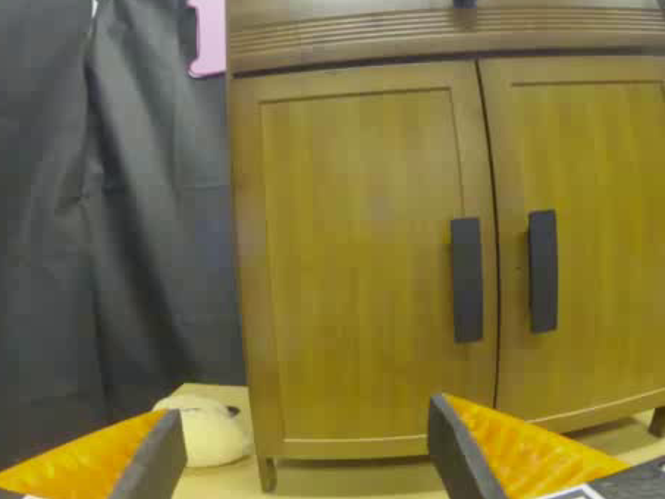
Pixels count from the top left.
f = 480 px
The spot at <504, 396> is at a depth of 35.1 centimeters.
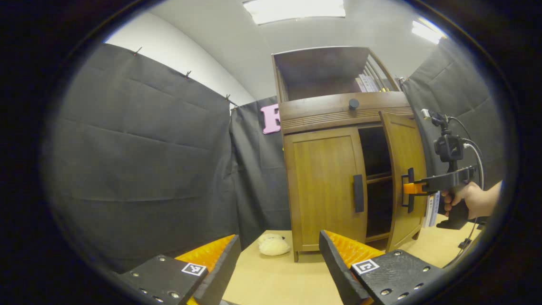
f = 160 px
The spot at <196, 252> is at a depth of 8.4 centimeters.
